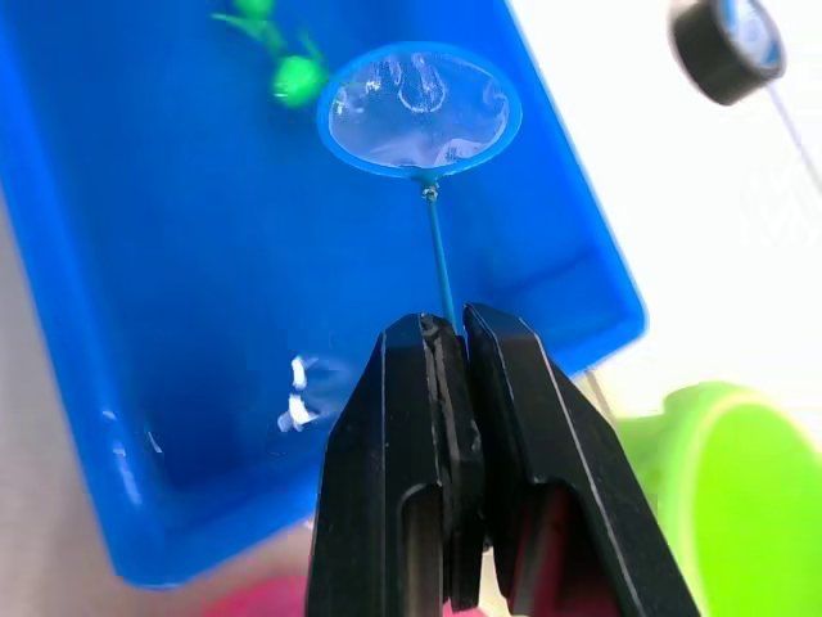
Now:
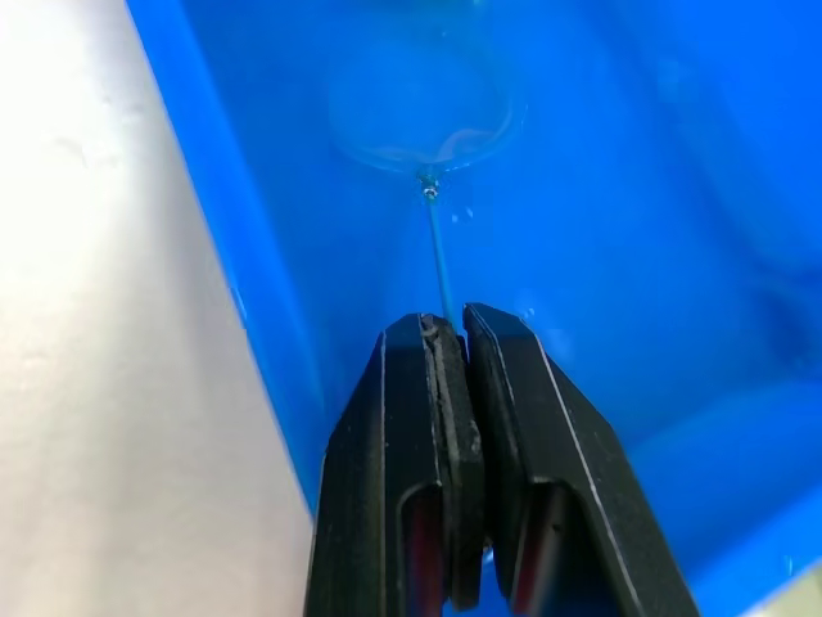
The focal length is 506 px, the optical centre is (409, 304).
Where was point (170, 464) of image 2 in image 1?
out of view
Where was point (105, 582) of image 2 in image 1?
out of view
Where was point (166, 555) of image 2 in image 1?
out of view
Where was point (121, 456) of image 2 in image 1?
out of view
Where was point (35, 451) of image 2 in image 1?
out of view
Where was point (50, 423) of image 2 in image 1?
out of view
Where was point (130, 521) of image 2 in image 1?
out of view
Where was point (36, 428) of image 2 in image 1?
out of view
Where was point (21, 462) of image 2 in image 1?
out of view
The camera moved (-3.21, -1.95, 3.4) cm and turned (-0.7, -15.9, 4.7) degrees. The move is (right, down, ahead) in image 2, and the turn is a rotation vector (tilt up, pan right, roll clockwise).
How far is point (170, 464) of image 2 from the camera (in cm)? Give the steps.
Match in image 1: out of view, so can't triangulate
Estimated depth ≈ 15.2 cm
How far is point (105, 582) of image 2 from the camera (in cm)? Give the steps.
Match in image 1: out of view, so can't triangulate
Estimated depth ≈ 14.0 cm
